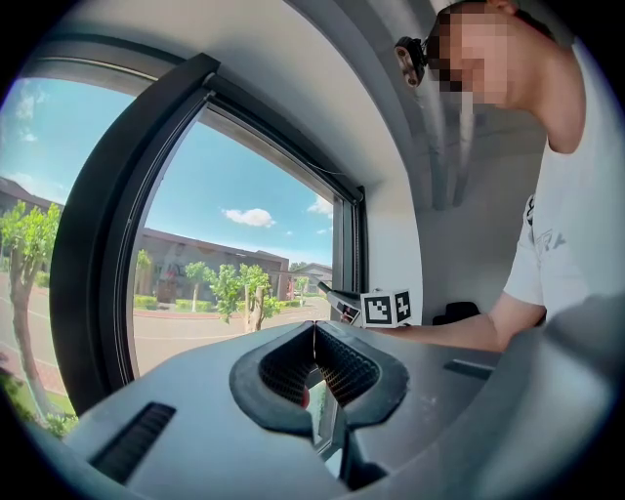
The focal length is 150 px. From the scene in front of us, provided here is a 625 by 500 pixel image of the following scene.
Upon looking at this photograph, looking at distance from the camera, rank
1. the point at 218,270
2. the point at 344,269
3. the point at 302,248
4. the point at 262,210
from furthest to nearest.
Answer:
the point at 344,269 → the point at 302,248 → the point at 262,210 → the point at 218,270

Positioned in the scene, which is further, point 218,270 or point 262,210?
point 262,210

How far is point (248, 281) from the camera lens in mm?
419

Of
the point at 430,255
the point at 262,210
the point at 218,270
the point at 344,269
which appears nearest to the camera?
the point at 218,270

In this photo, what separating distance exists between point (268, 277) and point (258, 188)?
29.4 centimetres

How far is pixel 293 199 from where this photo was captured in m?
0.560

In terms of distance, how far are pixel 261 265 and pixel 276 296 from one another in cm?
12.6

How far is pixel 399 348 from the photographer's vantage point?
0.063 m

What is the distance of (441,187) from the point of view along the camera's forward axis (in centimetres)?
100.7

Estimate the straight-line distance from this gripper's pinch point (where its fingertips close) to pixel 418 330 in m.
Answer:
0.288

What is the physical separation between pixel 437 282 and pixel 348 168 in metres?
1.448

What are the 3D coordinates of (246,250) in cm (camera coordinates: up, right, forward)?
(-0.5, -19.5, 41.5)

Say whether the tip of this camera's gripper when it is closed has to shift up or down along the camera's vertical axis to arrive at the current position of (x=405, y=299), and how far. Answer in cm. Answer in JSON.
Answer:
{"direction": "down", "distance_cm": 4.3}

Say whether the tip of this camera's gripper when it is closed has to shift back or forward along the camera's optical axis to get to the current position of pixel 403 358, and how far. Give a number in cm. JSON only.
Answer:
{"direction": "back", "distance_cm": 5.6}

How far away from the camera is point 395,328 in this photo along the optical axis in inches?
10.61

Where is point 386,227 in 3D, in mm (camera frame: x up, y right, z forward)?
(113, 381, 716)

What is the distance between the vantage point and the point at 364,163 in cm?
65.8

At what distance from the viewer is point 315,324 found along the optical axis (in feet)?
0.328

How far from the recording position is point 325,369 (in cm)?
8.9

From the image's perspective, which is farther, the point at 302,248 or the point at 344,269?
the point at 344,269

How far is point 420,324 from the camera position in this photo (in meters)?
0.522

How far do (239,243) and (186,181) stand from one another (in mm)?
221

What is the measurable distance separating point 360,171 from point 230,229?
0.692 metres

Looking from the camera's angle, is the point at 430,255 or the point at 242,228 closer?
the point at 242,228

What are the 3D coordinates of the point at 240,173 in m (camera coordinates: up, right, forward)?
(0.233, -0.221, 0.400)

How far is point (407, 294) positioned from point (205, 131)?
2.147 ft

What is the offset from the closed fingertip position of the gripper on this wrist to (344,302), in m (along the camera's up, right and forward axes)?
(-0.068, 0.064, 0.212)
